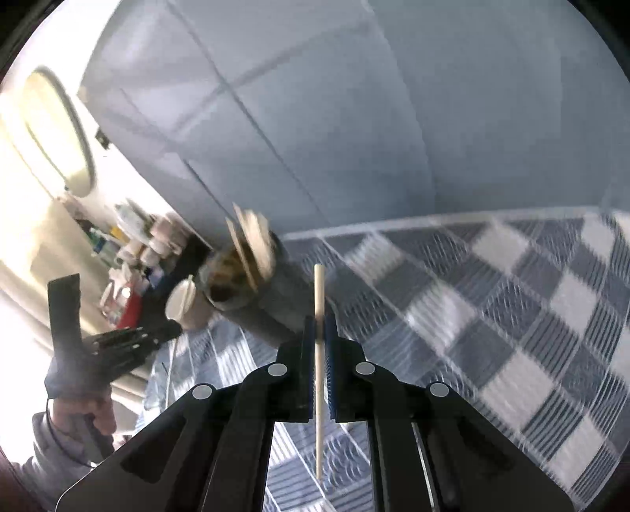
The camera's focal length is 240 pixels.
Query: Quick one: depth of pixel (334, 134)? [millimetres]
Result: 289 mm.
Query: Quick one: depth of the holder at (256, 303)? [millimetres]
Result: 229 mm.
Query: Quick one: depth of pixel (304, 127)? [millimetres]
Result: 289 mm.
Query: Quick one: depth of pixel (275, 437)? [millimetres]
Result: 269 mm.
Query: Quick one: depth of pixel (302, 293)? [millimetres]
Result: 270 mm.
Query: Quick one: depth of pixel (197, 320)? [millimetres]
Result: 458 mm.
